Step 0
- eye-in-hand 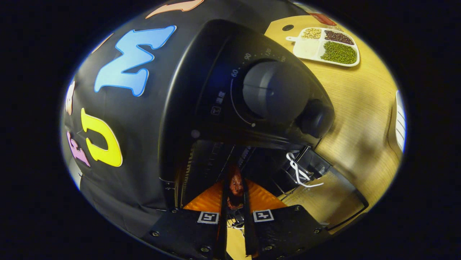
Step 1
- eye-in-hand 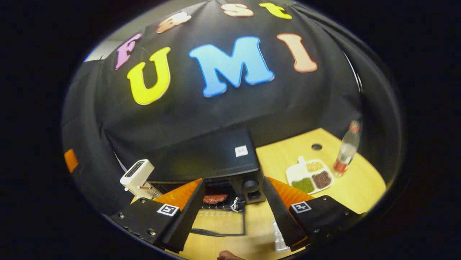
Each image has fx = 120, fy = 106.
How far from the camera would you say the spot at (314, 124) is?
It's 52.8cm away.
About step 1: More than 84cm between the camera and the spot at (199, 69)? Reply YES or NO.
NO
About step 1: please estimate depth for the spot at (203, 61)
Estimated at 39.7cm.
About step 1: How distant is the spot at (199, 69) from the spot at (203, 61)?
The distance is about 4.6cm.
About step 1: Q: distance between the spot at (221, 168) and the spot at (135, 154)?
Looks like 59.3cm.
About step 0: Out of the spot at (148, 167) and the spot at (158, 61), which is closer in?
The spot at (158, 61) is closest.
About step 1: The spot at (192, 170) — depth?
26.6cm, roughly.
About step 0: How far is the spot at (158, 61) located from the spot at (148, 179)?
Around 54.9cm, point to point.
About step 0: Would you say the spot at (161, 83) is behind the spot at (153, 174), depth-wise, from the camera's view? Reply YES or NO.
NO
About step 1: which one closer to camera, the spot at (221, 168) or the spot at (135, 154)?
Going with the spot at (221, 168).
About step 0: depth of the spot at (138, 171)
About 35.9cm from the camera.
